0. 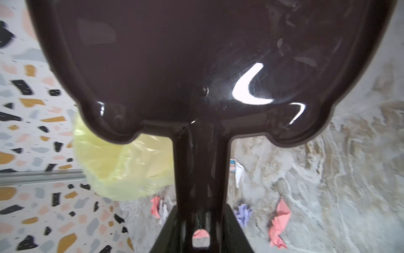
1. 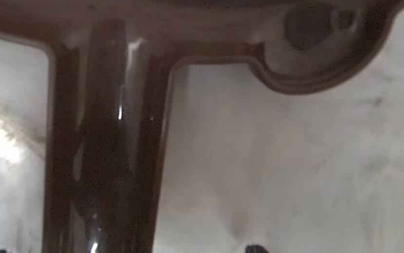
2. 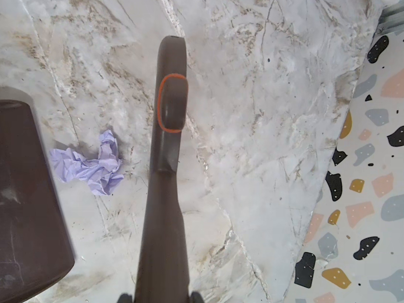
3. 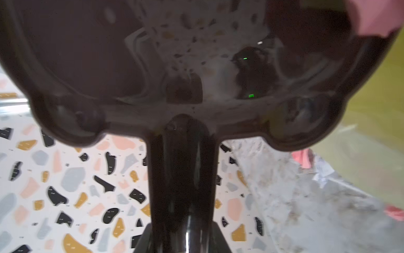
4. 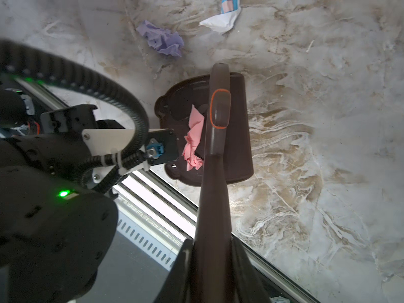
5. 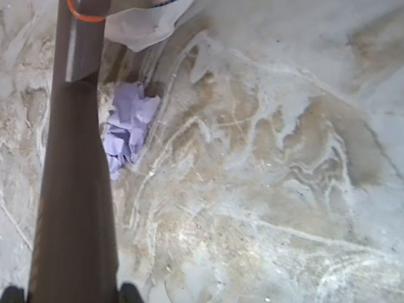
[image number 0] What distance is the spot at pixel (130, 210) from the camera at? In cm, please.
56.1cm
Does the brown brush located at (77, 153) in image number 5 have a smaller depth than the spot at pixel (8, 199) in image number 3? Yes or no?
yes
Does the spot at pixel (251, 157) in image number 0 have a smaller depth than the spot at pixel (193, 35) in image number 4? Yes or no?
no
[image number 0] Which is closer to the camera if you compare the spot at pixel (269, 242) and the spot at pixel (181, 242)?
the spot at pixel (181, 242)
